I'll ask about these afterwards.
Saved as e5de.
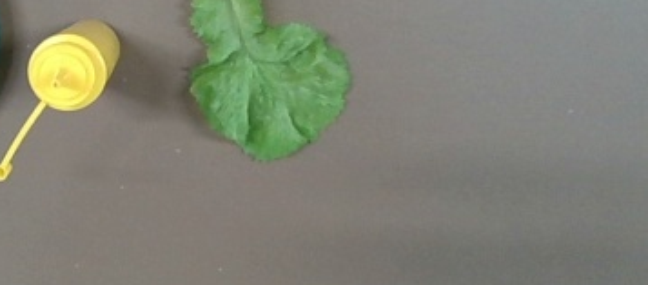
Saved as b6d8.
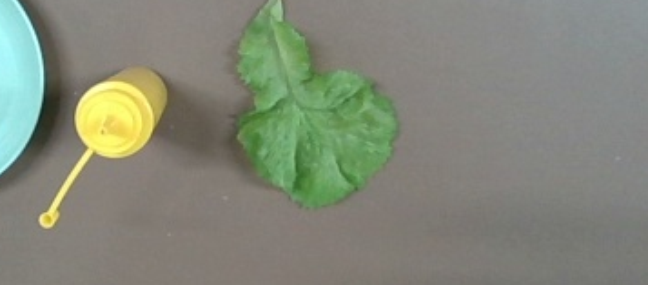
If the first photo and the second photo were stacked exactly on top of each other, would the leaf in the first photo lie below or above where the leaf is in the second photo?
above
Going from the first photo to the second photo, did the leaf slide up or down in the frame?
down
